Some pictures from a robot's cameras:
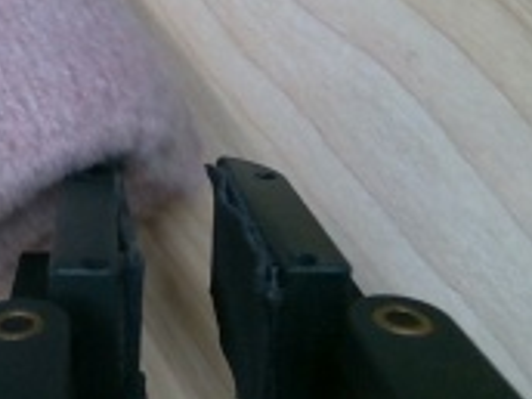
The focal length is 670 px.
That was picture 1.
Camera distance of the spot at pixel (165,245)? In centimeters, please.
12.3cm

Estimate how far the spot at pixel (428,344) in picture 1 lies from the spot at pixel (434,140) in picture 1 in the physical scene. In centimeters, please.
7.4cm

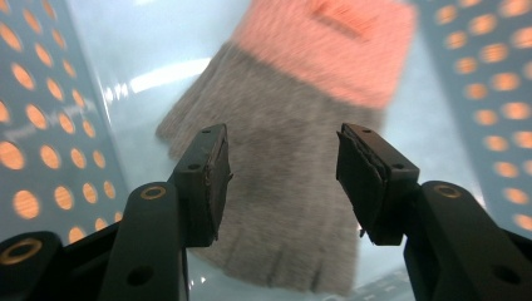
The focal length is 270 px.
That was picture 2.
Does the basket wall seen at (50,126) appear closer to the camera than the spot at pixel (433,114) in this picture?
Yes

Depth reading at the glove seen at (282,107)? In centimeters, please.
13.4cm

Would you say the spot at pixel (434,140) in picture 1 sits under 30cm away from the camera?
Yes

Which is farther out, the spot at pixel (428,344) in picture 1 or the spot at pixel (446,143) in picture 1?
The spot at pixel (446,143) in picture 1

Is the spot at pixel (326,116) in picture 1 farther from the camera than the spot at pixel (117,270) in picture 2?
Yes

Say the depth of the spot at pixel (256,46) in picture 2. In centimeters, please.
13.2cm

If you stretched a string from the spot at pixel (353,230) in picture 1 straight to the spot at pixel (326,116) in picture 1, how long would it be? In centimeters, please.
2.3cm

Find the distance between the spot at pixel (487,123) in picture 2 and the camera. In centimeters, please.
14.7cm

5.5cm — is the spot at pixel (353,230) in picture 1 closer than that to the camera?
No

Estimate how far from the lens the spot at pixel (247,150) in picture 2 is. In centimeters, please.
13.7cm

